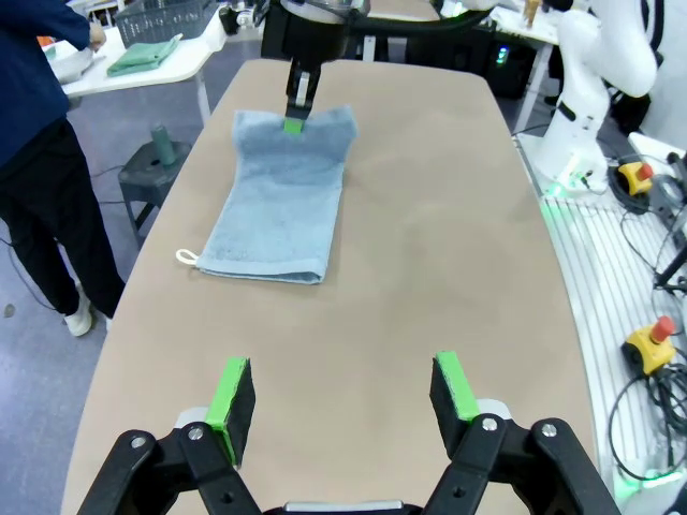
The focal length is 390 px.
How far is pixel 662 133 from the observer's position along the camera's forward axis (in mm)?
2066

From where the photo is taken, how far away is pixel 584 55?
0.604 m

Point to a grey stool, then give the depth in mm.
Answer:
(156,172), 1297 mm

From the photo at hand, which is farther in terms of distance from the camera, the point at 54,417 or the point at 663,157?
the point at 54,417

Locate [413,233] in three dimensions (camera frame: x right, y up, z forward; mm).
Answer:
(100, 44, 534)

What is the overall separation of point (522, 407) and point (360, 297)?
0.764 feet

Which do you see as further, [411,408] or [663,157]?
[663,157]

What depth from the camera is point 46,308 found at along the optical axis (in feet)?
4.638

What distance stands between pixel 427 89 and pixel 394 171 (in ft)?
1.022

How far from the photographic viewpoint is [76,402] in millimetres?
1182

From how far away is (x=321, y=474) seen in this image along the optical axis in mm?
346

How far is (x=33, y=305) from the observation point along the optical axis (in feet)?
4.643

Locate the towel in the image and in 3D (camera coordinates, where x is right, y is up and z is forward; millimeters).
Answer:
(281, 204), at (-87, 89, 559)

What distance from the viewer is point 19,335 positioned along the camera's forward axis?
4.331 ft

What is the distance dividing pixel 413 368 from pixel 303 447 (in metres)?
0.148

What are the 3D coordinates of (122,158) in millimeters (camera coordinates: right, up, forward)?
(-1317, 645, 2036)

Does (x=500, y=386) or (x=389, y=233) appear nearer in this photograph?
(x=500, y=386)

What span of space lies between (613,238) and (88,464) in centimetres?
103.4

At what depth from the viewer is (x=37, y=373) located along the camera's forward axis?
1227mm
